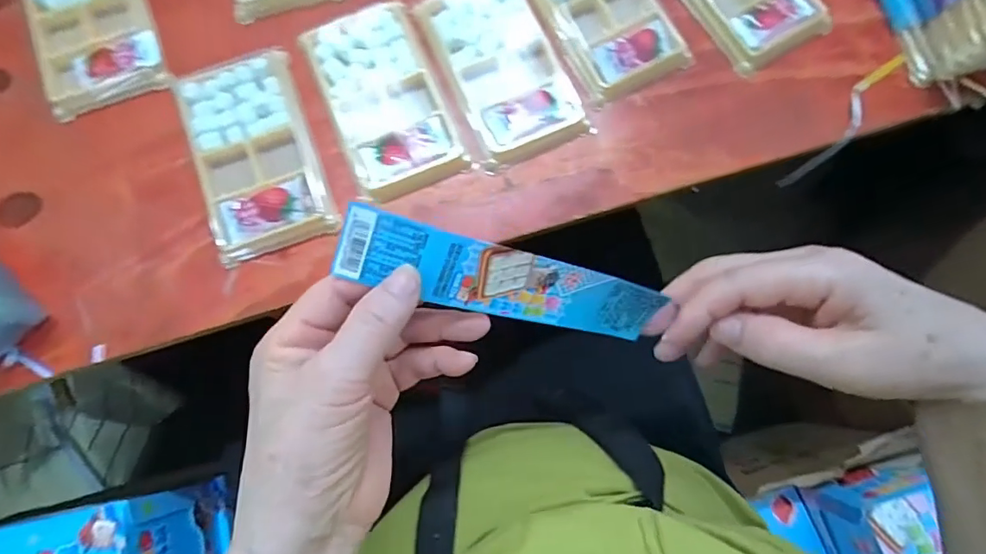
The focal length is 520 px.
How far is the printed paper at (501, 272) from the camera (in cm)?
25.3
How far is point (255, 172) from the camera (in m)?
0.340
